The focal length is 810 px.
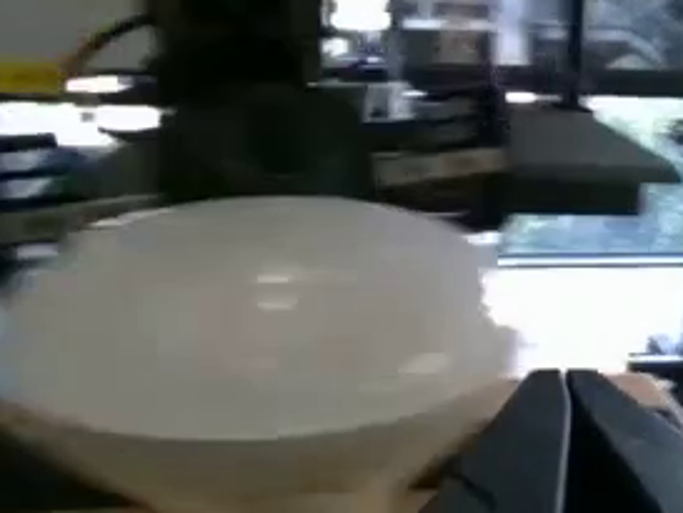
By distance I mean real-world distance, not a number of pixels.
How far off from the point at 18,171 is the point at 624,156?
80.1 centimetres

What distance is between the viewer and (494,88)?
0.304 metres

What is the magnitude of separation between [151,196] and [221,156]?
1.32 inches

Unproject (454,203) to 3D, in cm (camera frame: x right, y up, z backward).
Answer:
(4.4, 2.0, -30.7)

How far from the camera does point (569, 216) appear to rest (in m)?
0.906

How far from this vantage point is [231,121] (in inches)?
10.63

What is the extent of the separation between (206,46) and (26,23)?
2664 mm

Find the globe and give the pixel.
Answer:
(268, 336)

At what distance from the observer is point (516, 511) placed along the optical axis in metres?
0.065

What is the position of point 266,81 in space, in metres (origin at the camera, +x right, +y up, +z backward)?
(-0.025, 0.062, -0.296)

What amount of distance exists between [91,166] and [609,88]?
10.274ft

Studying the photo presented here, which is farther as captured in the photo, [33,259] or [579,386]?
[33,259]

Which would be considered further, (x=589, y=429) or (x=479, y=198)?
(x=479, y=198)

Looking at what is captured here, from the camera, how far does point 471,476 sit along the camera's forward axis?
0.071 meters

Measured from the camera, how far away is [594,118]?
1.207 metres

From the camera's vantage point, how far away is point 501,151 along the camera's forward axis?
303mm

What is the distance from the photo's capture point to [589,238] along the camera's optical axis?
3.138 metres
